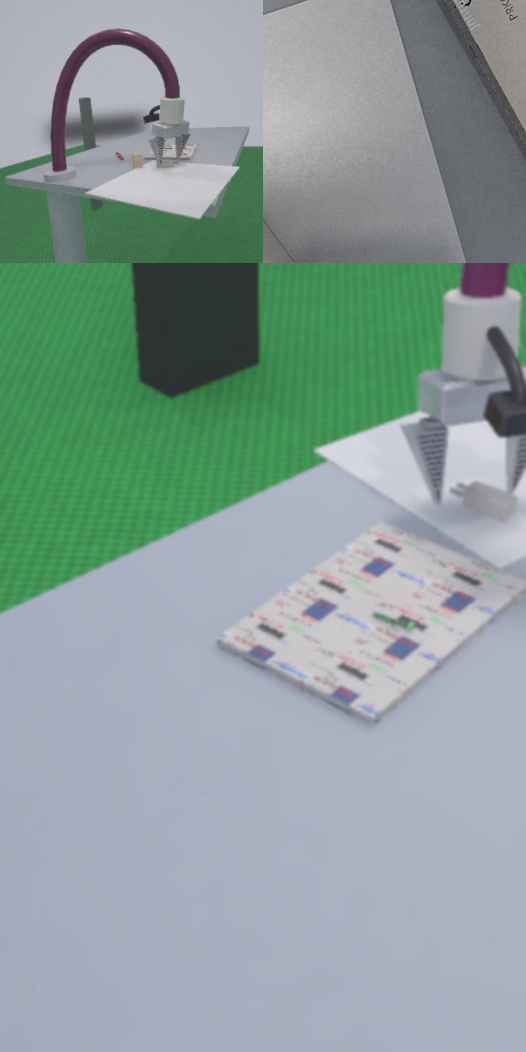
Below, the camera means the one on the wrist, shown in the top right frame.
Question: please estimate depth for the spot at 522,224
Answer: 14.0 centimeters

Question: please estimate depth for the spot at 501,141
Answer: 13.5 centimeters

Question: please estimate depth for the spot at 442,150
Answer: 13.4 centimeters

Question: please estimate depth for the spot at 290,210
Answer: 13.0 centimeters

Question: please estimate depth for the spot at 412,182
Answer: 13.2 centimeters

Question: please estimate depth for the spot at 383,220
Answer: 13.3 centimeters

